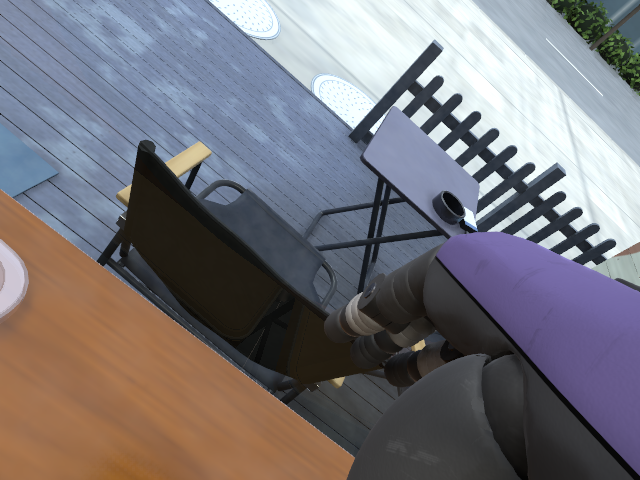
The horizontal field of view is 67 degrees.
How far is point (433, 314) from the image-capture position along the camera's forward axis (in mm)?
113

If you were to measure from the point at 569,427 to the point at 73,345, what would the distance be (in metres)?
0.414

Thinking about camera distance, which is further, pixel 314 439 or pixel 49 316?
pixel 314 439

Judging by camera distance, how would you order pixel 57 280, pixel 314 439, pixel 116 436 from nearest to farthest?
pixel 116 436
pixel 57 280
pixel 314 439

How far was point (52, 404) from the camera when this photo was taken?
363mm

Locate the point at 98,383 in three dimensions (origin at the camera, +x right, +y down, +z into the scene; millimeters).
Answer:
(-180, 116, 391)

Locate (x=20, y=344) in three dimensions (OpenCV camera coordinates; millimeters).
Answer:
(-232, 81, 373)

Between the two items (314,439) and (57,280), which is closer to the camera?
(57,280)

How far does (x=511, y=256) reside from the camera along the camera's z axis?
0.332 ft

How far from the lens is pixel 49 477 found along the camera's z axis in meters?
0.337

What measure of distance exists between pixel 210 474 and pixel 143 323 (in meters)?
0.144

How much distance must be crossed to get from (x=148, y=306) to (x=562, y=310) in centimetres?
43.2

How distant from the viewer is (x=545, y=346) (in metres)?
0.073

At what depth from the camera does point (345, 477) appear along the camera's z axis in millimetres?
477

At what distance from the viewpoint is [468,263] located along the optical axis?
0.109m

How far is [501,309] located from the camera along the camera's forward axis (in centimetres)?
8.9

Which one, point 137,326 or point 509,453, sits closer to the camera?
point 509,453

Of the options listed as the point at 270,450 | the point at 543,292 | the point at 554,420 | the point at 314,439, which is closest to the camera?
the point at 554,420

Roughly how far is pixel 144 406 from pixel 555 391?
39.9 centimetres

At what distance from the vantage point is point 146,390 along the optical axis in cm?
41.0

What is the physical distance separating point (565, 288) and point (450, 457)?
0.112ft

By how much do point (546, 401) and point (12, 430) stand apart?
1.267 ft

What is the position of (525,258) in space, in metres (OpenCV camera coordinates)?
(0.042, 0.004, 0.099)
